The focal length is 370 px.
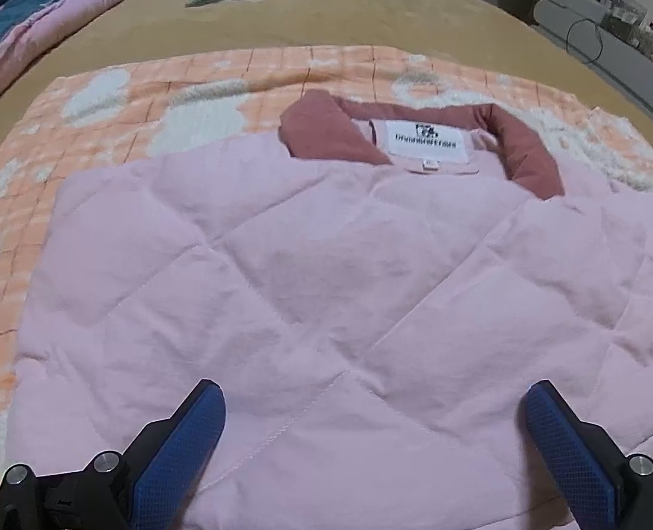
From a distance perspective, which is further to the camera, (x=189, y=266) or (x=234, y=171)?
(x=234, y=171)

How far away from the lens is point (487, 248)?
146 millimetres

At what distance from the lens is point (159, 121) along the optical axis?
32.2 cm

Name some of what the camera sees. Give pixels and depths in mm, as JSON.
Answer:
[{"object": "bed", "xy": [433, 17], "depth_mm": 724}]

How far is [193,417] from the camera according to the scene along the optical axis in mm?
87

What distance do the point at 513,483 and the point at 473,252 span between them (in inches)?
3.60

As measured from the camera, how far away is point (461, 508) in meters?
0.082

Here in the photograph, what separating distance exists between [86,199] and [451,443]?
0.608 ft

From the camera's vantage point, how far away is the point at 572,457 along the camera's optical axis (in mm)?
66

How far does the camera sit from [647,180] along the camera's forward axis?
35.8 centimetres

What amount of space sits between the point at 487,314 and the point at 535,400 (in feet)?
0.125

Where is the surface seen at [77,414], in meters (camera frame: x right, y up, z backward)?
(-0.083, -0.046, -0.094)

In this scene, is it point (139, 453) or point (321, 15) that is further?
point (321, 15)

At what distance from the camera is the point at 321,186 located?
0.162 metres

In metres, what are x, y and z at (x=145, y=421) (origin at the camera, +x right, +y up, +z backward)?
(-0.056, -0.046, -0.096)

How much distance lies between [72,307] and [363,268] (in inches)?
4.53

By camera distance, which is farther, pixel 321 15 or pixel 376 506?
pixel 321 15

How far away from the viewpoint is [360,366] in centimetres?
11.3
